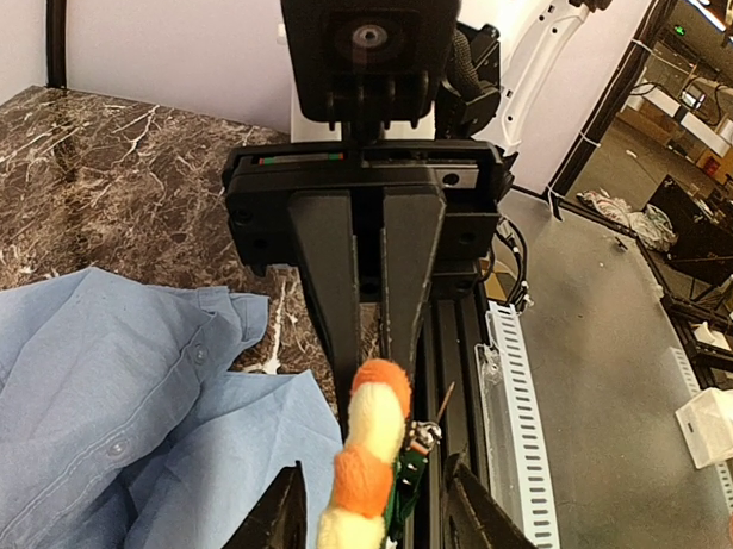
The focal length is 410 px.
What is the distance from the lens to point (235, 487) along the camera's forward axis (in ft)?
0.78

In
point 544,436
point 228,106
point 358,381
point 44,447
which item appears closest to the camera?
point 358,381

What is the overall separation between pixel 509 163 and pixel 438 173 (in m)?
0.36

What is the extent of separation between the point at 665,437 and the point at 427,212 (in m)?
0.51

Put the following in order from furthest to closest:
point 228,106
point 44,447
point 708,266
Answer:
point 708,266
point 228,106
point 44,447

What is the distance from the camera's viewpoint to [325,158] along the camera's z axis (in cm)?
13.5

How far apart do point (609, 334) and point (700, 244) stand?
320.6 centimetres

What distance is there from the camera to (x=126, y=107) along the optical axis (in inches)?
21.66

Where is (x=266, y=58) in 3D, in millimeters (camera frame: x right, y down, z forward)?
(-163, -354, 594)

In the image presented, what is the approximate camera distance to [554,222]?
0.69m

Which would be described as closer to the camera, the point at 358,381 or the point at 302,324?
the point at 358,381

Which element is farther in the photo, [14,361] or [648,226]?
[648,226]

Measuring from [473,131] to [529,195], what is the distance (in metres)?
0.55

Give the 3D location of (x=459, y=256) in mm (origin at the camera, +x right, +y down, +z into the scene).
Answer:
(37, -7, 162)

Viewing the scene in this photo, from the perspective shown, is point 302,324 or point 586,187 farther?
point 586,187

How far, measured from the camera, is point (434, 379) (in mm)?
377

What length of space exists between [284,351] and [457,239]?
0.771ft

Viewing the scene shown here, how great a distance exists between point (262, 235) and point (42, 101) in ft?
2.26

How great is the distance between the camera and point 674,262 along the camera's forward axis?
2.79 metres

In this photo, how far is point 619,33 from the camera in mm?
509

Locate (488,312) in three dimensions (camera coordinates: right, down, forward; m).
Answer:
(0.141, 0.044, 0.461)

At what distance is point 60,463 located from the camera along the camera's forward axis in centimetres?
13.2

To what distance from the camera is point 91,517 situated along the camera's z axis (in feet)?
0.54
